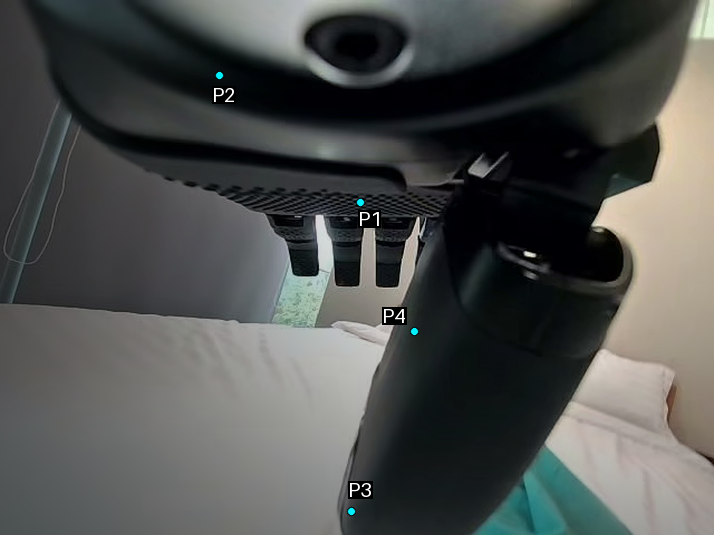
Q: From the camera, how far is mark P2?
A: Approximately 44 mm.
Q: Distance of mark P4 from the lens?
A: Approximately 64 mm.
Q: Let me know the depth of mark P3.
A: Approximately 85 mm.
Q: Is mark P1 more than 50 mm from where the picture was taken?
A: Yes.
